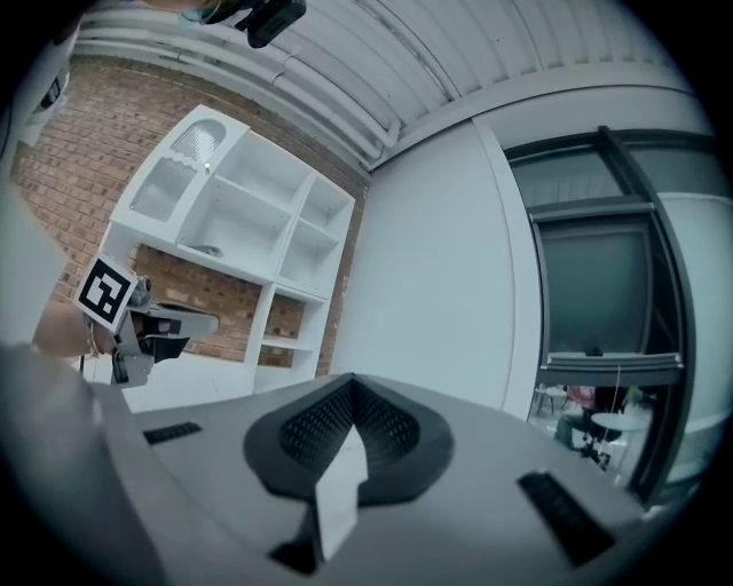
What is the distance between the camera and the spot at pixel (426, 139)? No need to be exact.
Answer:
1133 mm
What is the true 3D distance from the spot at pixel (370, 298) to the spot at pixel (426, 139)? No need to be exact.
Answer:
1428 mm
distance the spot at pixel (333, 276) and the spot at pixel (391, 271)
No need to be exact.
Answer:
350 mm
